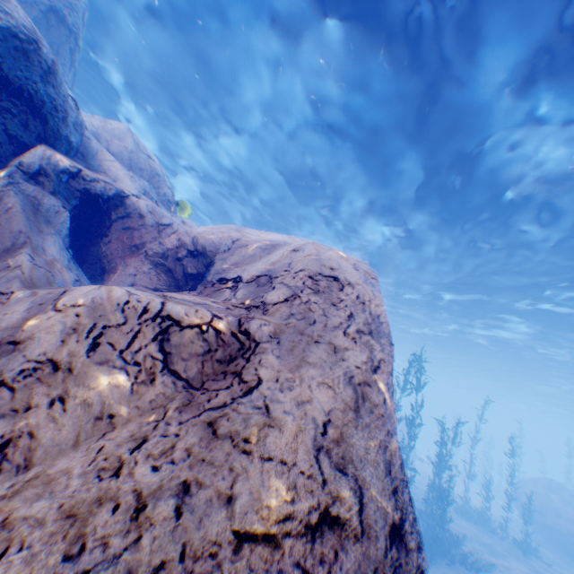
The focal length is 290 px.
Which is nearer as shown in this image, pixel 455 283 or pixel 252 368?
pixel 252 368

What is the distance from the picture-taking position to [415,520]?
2176 millimetres

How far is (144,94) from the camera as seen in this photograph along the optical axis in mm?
12562

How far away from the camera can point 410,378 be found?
6319 cm

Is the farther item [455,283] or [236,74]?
[455,283]

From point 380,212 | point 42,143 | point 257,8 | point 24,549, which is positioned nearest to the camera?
point 24,549

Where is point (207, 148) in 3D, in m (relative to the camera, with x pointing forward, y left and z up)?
(14.45, 4.00, 6.98)

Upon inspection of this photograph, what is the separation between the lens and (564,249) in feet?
39.7

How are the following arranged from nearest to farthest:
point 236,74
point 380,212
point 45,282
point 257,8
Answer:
point 45,282
point 257,8
point 236,74
point 380,212

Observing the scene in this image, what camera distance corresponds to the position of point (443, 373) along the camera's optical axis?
45.4 meters

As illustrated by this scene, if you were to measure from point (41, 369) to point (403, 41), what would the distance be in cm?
1002

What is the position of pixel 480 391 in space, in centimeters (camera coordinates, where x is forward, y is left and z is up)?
(4819, -3245, -1754)

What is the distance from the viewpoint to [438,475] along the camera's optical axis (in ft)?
45.2

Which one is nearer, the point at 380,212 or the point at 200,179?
the point at 380,212

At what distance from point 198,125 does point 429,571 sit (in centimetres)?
2069

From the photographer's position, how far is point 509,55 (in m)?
6.93

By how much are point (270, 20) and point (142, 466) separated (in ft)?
35.2

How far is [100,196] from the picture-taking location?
466 cm

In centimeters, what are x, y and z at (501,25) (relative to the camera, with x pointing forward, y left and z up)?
(651, -487, 593)

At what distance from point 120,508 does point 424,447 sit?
8118cm

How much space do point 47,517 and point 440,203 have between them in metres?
14.0

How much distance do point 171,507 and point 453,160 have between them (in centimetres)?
1212

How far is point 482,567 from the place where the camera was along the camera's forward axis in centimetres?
1148
